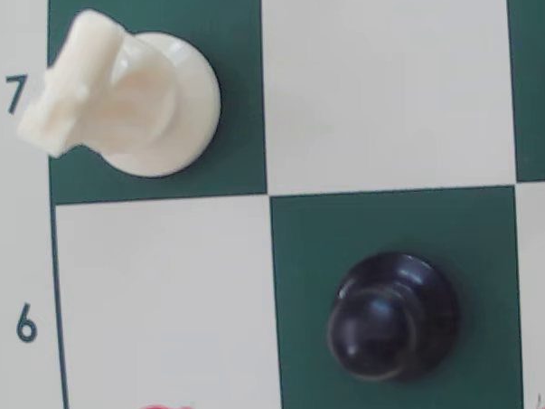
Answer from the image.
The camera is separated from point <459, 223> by 163 millimeters.
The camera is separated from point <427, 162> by 164 millimeters.
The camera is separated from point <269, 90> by 170 millimeters.
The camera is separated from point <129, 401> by 175 millimeters.
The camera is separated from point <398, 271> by 158 millimeters.
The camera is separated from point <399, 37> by 165 millimeters.
